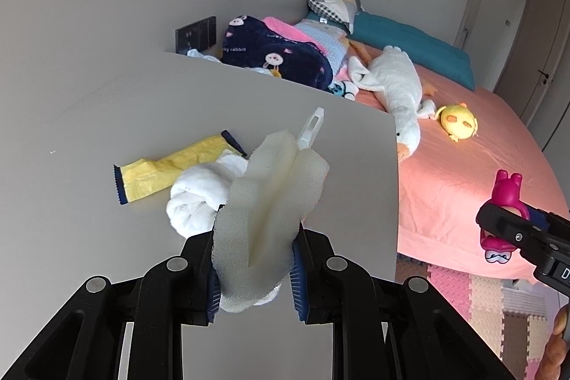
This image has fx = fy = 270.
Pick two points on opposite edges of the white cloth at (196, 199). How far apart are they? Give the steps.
True size ≈ 8.1 cm
Edge pixels: (177, 232), (223, 154)
Size in pixels = √((223 - 177)² + (232 - 154)²) = 91 px
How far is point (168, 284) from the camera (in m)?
0.066
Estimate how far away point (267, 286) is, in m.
0.090
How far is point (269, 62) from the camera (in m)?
0.628
